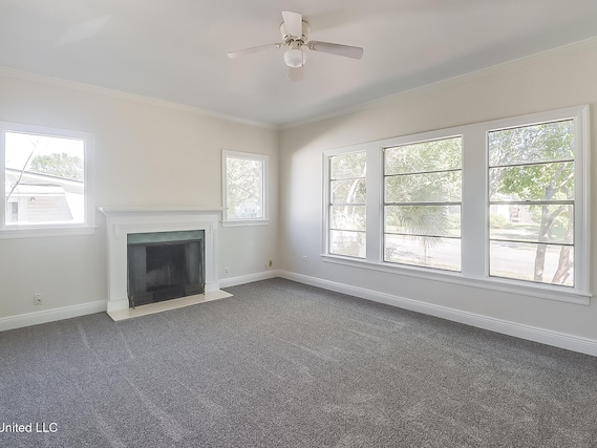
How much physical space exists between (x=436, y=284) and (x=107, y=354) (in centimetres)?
373

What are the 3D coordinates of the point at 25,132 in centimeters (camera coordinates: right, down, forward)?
(-315, -106, 368)

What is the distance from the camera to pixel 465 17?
2551 millimetres

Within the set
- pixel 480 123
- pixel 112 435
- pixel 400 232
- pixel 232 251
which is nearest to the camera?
pixel 112 435

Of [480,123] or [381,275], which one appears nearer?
[480,123]

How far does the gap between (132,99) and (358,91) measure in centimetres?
309

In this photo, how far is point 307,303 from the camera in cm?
455

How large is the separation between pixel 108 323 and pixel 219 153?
2982mm

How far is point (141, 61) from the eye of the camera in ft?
10.9

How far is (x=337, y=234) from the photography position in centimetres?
530

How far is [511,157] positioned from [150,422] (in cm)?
406

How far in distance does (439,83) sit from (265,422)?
402cm

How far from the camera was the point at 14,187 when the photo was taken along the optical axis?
3.66 meters

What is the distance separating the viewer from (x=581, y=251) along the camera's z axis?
2.97m

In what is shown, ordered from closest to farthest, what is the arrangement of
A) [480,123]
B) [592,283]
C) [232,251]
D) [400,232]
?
[592,283] → [480,123] → [400,232] → [232,251]

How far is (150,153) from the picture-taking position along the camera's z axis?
4594 millimetres

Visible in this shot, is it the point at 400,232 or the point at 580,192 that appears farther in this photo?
the point at 400,232

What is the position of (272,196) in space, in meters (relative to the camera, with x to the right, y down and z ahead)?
(-0.50, -0.52, 6.08)

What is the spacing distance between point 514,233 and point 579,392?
5.23 feet

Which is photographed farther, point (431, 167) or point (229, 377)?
point (431, 167)

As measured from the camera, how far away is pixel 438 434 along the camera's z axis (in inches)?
75.5

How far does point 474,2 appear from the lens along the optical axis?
7.79 feet

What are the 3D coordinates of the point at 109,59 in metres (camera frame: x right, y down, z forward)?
(-1.95, -1.70, 3.28)
